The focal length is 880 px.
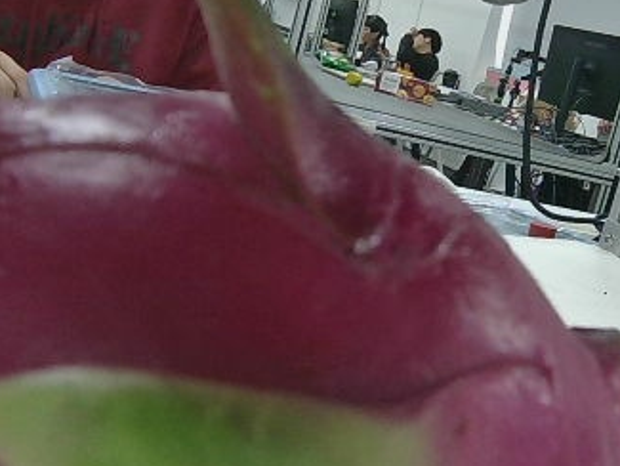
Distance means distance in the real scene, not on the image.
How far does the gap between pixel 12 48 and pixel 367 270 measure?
1277mm

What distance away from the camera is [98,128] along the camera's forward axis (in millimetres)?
110

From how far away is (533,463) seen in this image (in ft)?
0.32

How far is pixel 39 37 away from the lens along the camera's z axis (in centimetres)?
129.1

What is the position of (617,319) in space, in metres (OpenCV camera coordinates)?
(0.171, 0.049, 0.481)

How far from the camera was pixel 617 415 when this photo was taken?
0.376 feet

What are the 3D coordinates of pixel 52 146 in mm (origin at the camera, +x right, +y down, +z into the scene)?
(-30, -10, 108)

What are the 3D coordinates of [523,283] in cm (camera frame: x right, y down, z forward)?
(2.8, 0.7, 11.3)

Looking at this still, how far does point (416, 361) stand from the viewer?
10.1cm

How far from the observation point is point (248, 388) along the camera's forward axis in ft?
0.32

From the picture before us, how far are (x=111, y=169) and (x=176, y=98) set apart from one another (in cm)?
1.4

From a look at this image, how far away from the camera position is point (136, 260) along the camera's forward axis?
100mm

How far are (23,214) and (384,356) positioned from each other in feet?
0.14

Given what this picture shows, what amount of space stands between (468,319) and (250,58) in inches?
1.62

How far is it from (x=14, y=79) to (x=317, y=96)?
104.1 cm

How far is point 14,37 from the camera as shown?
50.47 inches

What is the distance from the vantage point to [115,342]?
98mm
